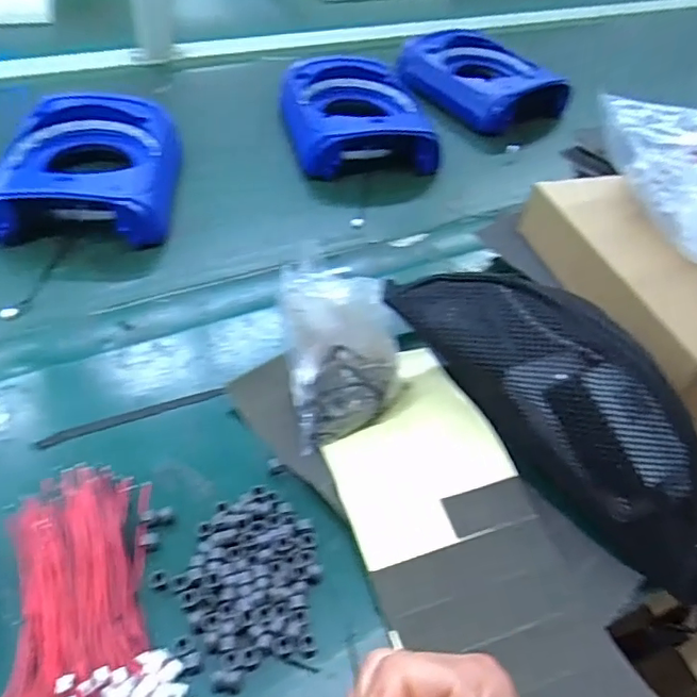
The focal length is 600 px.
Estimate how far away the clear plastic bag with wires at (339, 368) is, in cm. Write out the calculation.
Opposite edges: (310, 264), (334, 441)
Real size ~ 13.5 cm
Size in pixels = sqrt((334 - 310)**2 + (441 - 264)**2) = 179 px
Distance from the camera = focal length * real size / size in pixels = 600 * 13.5 / 179 = 45.3 cm
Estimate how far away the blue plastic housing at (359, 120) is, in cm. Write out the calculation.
Opposite edges: (283, 123), (432, 124)
Real size ~ 19.3 cm
Size in pixels = sqrt((432 - 283)**2 + (124 - 123)**2) = 149 px
Distance from the camera = focal length * real size / size in pixels = 600 * 19.3 / 149 = 77.7 cm
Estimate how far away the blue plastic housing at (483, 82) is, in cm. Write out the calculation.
Opposite edges: (409, 40), (557, 118)
Real size ~ 23.9 cm
Size in pixels = sqrt((557 - 409)**2 + (118 - 40)**2) = 167 px
Distance from the camera = focal length * real size / size in pixels = 600 * 23.9 / 167 = 85.9 cm
